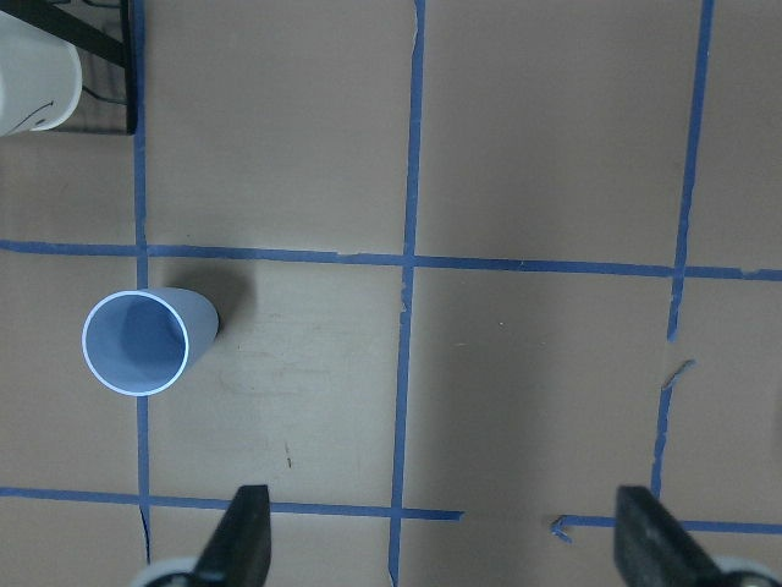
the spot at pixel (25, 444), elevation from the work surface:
0.0 centimeters.
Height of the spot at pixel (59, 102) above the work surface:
8.8 centimeters.
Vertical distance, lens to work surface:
50.5 centimeters.
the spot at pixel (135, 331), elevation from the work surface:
3.8 centimeters.
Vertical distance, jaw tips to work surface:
35.3 centimeters.
